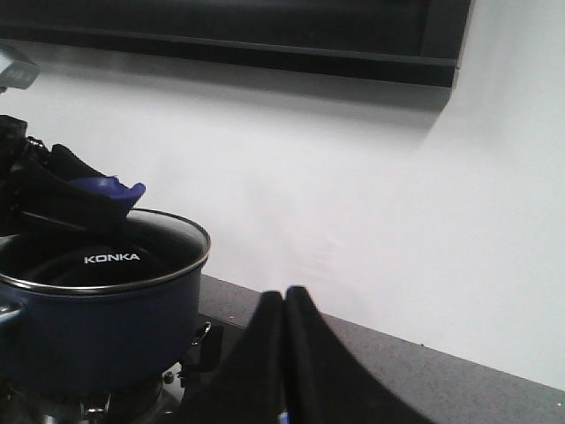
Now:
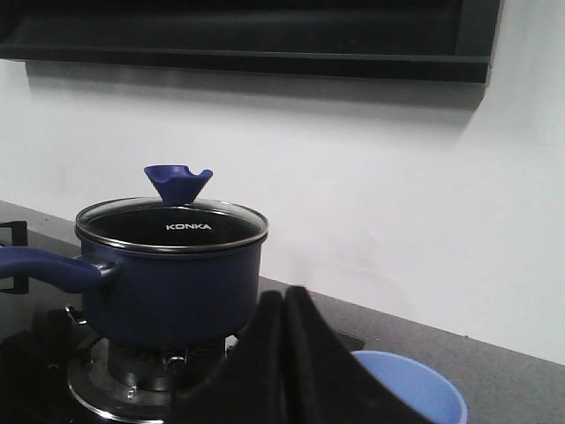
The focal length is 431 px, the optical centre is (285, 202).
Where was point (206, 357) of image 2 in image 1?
[138, 393]
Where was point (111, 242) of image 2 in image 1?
[15, 282]
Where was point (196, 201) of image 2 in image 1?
[126, 217]
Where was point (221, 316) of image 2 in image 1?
[151, 355]
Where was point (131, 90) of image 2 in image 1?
[71, 70]
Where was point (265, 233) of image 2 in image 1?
[206, 256]
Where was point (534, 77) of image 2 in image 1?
[502, 81]
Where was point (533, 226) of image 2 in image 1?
[493, 238]
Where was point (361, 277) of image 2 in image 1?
[318, 282]
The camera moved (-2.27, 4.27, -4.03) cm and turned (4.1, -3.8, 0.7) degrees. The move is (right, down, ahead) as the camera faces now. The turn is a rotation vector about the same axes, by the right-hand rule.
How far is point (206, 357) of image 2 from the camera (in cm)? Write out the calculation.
In image 1: (138, 393)
Lens distortion: small
With the camera's turn undone = (138, 393) rotated by (-4.1, 3.8, -0.7) degrees = (167, 428)
Parallax in y = 428 − 357 = 71 px
Pixels from centre = 428 − 202 = 226 px
Depth = (focal length × move down − pixels from centre × move ahead) ÷ parallax = (431 × 4.27 − 226 × (-4.03)) ÷ 71 = (1840.37 − (-910.78)) ÷ 71 = 2751.15 ÷ 71 = 38.7 cm
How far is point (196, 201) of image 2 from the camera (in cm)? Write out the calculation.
In image 1: (126, 217)
Lens distortion: small
With the camera's turn undone = (126, 217) rotated by (-4.1, 3.8, -0.7) degrees = (157, 249)
Parallax in y = 249 − 201 = 48 px
Pixels from centre = 249 − 202 = 47 px
Depth = (focal length × move down − pixels from centre × move ahead) ÷ parallax = (431 × 4.27 − 47 × (-4.03)) ÷ 48 = (1840.37 − (-189.41)) ÷ 48 = 2029.78 ÷ 48 = 42.3 cm
